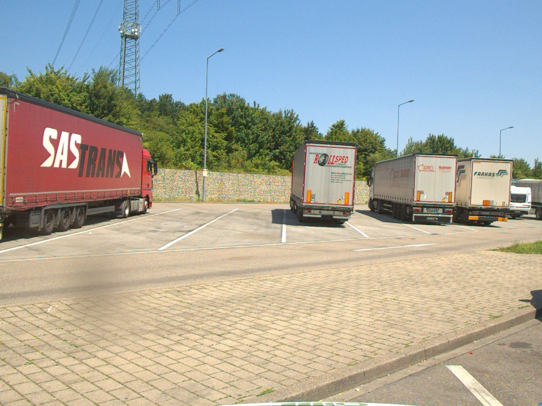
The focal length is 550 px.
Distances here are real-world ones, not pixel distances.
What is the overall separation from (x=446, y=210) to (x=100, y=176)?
19769 millimetres

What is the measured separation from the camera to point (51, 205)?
17.8 metres

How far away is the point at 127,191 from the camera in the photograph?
2596 centimetres

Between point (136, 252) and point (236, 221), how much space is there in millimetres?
12643

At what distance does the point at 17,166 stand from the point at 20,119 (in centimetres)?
126

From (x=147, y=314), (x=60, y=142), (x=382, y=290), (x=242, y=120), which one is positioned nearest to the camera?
(x=147, y=314)

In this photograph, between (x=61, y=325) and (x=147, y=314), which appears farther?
(x=147, y=314)

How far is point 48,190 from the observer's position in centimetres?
1762

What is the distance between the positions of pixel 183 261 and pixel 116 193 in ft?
41.3

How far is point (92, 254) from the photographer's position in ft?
46.5

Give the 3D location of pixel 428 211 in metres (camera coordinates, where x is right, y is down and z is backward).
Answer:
(9.28, 0.49, -31.94)

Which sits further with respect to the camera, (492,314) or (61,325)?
(492,314)

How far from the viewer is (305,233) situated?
74.4ft

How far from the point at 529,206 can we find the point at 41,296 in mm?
43531

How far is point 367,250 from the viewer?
1592cm

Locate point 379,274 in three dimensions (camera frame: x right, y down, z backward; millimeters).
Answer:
(2003, 1263, -9992)

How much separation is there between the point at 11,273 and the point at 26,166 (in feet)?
21.0

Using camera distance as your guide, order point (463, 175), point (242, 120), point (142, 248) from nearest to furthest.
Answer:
point (142, 248), point (463, 175), point (242, 120)

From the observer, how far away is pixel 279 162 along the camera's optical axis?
200 feet

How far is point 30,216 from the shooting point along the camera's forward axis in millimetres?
16720

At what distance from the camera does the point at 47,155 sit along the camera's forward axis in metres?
17.4

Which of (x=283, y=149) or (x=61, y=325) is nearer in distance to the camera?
(x=61, y=325)

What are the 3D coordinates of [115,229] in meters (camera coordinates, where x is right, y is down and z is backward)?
(-5.89, 0.95, -20.96)
